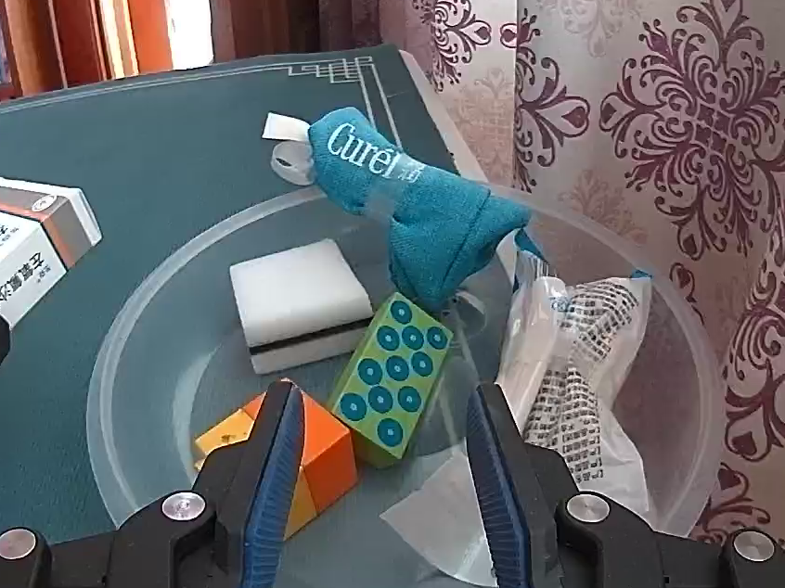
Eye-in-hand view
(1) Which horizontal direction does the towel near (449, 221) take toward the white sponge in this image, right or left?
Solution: left
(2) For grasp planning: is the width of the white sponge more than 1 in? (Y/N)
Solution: Y
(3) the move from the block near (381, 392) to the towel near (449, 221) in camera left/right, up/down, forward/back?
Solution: right: 1.1 in, then up: 2.4 in, then forward: 1.5 in
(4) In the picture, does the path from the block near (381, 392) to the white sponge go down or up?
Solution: up
